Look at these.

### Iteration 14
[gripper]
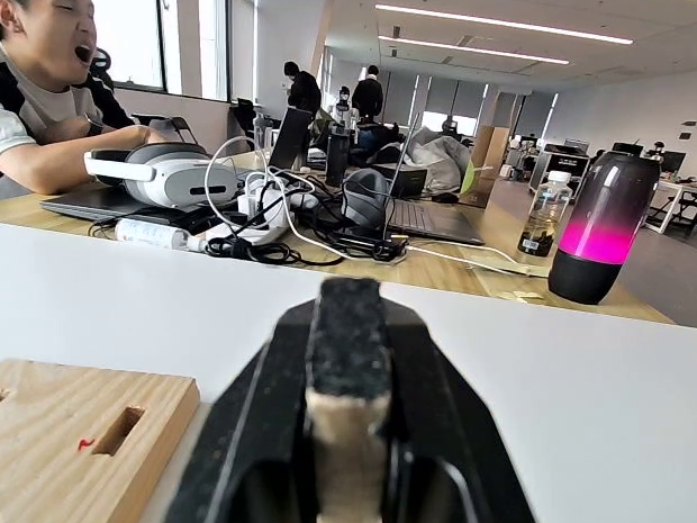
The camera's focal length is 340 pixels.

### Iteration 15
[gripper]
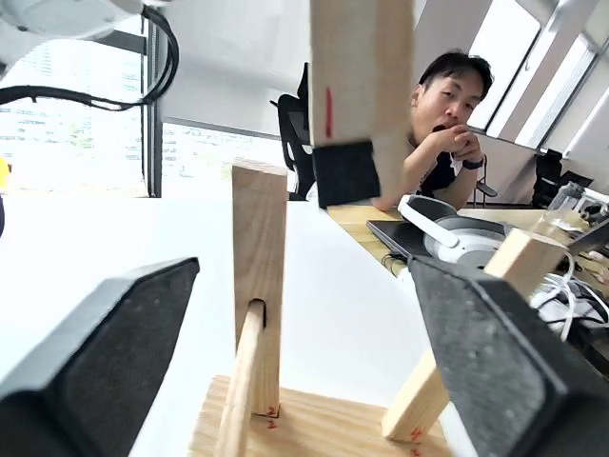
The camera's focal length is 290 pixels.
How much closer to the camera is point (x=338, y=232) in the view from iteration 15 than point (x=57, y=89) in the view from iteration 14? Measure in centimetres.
19.2 cm
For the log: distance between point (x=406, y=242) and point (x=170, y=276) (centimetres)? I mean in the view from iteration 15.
66.2 cm
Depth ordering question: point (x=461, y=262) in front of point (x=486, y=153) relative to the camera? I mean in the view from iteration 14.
yes
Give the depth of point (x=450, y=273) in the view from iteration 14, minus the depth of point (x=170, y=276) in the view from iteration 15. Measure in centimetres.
50.6 cm
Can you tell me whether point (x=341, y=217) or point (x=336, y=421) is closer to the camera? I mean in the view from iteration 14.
point (x=336, y=421)
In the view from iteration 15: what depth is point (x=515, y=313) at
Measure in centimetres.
6.0 cm
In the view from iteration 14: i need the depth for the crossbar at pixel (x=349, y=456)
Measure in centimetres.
6.1 cm
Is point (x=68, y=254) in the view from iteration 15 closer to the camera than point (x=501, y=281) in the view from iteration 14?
yes
